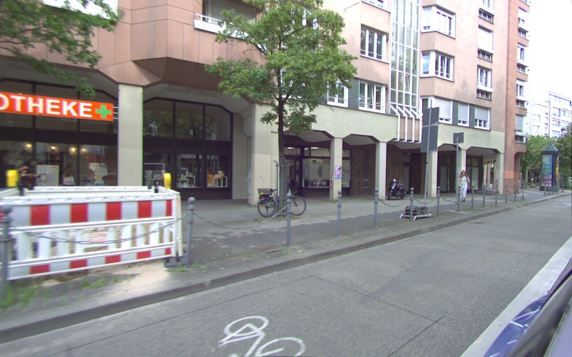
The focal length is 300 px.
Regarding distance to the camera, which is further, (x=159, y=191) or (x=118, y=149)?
(x=159, y=191)

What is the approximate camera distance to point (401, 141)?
1899 centimetres

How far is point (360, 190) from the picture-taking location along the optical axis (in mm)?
18632

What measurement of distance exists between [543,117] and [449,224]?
307 feet

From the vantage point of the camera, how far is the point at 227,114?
16.1 m

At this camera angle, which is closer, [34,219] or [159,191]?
[34,219]

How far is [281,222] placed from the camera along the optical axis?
846 cm

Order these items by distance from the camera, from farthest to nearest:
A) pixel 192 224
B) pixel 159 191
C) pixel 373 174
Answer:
pixel 373 174 → pixel 159 191 → pixel 192 224

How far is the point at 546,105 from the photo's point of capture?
77778 millimetres

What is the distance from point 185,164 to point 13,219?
10658 millimetres

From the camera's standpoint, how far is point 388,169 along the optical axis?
64.9 ft

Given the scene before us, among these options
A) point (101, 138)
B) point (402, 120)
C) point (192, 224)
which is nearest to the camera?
point (192, 224)

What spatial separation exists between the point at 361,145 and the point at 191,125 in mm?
13542

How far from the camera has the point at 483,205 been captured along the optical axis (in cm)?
1412

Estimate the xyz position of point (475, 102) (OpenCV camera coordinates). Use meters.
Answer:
(13.22, -4.76, 20.22)

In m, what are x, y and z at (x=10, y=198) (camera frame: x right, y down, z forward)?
(-3.99, 0.33, 4.34)

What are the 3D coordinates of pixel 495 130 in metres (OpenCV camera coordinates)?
(15.42, -3.13, 21.42)

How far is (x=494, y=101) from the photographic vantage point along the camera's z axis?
2134cm

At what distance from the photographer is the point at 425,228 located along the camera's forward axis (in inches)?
327

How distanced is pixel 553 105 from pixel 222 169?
100513mm

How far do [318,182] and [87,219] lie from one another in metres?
14.1

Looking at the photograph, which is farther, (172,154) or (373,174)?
(373,174)

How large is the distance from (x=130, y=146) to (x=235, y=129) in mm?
5540
